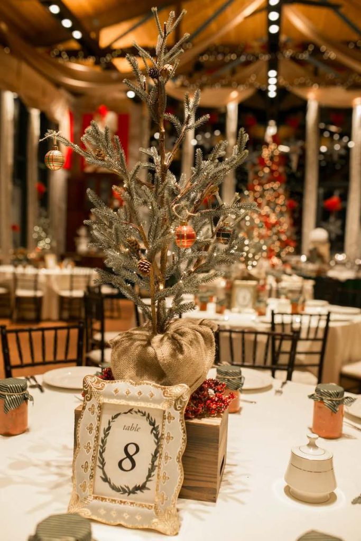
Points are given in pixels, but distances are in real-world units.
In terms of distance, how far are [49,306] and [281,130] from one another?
22.8 ft

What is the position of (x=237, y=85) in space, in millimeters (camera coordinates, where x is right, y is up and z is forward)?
(1211, 3920, 10766)

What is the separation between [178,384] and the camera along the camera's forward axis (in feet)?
3.65

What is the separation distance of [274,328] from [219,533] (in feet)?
7.19

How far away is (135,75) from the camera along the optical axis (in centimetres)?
121

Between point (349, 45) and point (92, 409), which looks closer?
point (92, 409)

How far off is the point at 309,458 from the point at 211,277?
0.47 meters

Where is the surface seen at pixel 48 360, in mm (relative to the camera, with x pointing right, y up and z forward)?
(-1328, -904, 5117)

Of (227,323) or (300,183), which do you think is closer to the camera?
(227,323)

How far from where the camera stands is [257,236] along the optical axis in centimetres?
487

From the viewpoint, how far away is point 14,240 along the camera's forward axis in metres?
9.98

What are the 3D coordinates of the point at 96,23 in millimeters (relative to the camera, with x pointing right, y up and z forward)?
(-1466, 4311, 8852)

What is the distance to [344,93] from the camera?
10.6 metres

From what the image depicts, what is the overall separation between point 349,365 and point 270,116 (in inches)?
358

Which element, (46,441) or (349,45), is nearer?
(46,441)

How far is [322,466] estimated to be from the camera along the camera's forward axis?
3.65 feet

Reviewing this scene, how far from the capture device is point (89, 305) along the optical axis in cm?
382

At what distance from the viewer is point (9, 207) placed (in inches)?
346

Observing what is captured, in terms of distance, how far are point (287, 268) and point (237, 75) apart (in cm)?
581

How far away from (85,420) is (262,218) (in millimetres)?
6495

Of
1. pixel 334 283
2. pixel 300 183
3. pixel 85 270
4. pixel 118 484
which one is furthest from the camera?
pixel 300 183

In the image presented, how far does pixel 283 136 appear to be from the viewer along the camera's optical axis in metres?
11.6

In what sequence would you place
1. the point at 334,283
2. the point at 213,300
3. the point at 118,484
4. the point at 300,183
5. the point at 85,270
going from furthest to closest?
the point at 300,183 → the point at 85,270 → the point at 334,283 → the point at 213,300 → the point at 118,484
